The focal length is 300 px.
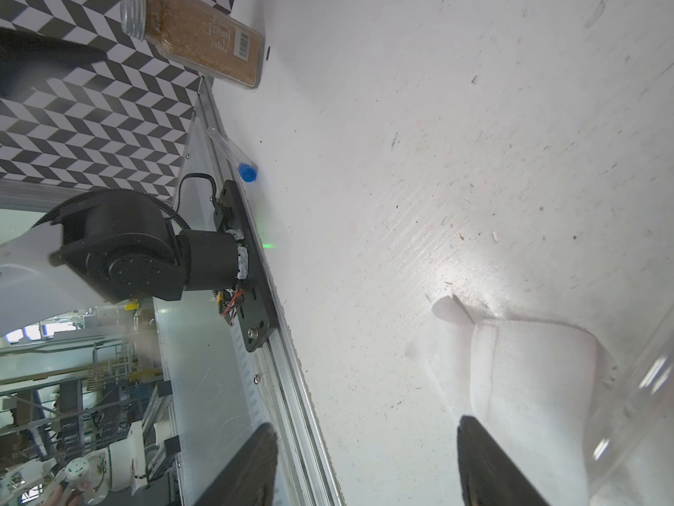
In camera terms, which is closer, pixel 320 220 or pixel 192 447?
pixel 320 220

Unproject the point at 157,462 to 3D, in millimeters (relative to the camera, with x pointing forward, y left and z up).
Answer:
(652, 402, -438)

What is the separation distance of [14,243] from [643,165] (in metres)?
0.396

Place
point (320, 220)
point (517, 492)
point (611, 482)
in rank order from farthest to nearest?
point (320, 220) > point (611, 482) > point (517, 492)

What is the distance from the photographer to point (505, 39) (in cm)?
14.3

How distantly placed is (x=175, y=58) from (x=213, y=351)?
33.2 centimetres

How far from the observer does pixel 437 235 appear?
0.165 m

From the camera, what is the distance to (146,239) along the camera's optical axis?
10.54 inches

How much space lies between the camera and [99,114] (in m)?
0.473

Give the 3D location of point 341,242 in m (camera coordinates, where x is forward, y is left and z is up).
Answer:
(0.227, -0.004, 0.007)

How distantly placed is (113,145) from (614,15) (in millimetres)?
635

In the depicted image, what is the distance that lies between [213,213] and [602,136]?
1.404ft

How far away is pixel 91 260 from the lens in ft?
0.820

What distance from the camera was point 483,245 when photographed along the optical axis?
0.145 m

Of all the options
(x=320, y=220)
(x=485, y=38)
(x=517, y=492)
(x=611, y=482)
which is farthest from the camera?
(x=320, y=220)

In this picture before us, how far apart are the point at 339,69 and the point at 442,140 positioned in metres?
0.116

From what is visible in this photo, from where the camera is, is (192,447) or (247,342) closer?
(247,342)

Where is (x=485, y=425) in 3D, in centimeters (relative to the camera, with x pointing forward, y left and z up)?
(14.0, -7.3, -7.9)

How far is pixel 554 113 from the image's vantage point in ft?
0.412

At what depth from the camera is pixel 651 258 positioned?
0.330 feet

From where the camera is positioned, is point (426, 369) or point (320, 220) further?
point (320, 220)

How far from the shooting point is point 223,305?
1.193 ft

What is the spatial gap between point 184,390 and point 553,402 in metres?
0.581
